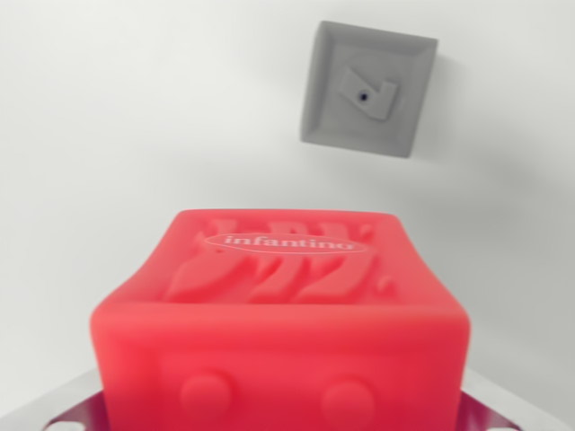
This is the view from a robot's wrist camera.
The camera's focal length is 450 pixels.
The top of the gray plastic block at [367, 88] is 5 cm above the table.
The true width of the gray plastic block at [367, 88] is 5 cm.
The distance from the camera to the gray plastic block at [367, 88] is 21 cm.
